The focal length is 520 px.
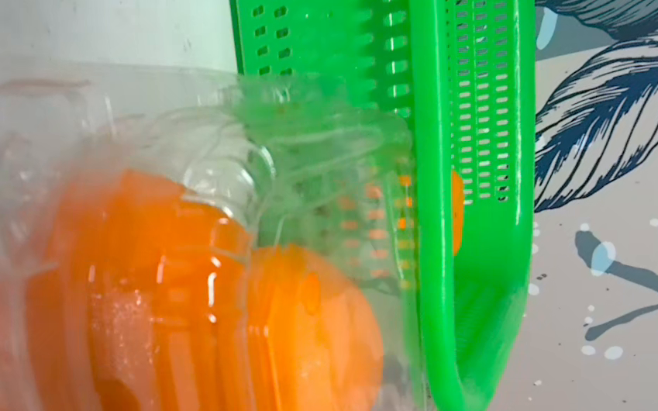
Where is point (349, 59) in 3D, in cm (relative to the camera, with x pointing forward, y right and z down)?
(23.6, 0.6, -5.6)

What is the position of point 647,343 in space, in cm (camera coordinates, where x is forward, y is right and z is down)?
(51.3, 28.8, 12.3)

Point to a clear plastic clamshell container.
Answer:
[12,107]

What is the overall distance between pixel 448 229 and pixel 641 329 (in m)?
0.371

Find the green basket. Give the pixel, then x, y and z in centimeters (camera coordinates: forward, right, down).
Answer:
(466, 157), at (42.0, 9.9, -3.0)

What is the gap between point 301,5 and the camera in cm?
23.7

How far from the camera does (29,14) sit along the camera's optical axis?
5.95 inches

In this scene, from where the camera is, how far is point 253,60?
0.818 feet

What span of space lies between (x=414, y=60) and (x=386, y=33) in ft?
0.057

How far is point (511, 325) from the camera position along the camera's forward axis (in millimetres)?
345

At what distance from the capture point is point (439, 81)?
0.221m

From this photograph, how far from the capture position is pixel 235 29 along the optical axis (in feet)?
0.821

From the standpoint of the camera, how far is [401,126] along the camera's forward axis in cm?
23.7

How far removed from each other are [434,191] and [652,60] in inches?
13.29

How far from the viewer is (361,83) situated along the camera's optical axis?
0.777ft

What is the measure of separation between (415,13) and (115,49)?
0.361ft
